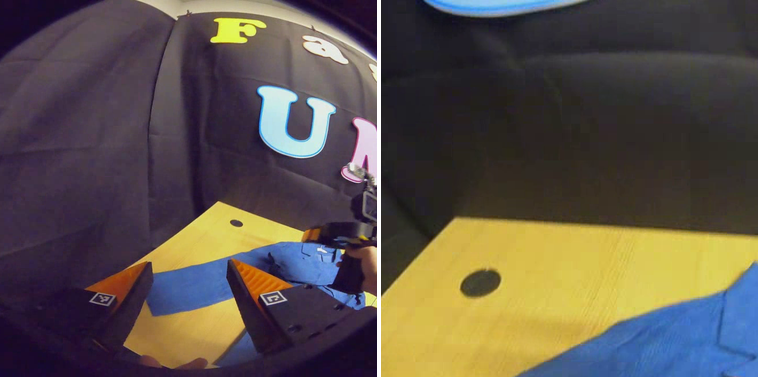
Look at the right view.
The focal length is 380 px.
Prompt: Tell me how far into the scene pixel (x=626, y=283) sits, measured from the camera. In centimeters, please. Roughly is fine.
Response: It's roughly 41 cm from the lens.

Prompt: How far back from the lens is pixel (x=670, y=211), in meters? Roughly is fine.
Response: It's 0.47 m away.

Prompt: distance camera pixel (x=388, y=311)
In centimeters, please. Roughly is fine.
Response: Close to 44 cm.

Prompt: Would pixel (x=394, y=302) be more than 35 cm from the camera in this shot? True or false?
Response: true

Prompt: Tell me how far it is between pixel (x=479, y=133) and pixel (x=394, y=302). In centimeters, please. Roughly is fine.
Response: Best guess: 29 cm.

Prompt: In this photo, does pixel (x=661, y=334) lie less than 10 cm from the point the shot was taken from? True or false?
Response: false

